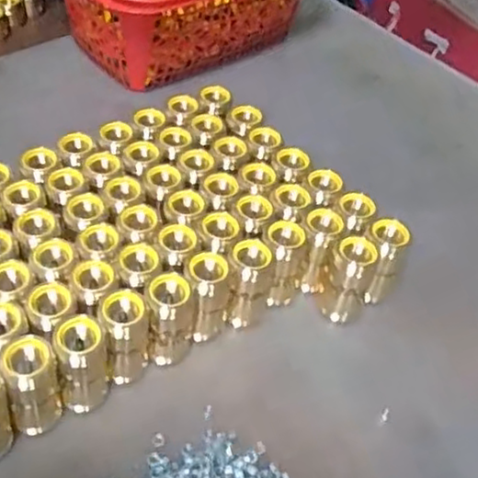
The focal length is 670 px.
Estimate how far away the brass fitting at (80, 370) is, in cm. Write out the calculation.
Edge pixels: (73, 316), (92, 410)
True size ≈ 5.9 cm
Apparent size = √((92 - 73)² + (410 - 316)²) = 96 px
Distance = focal length × true size / apparent size = 670 × 5.9 / 96 = 41.2 cm
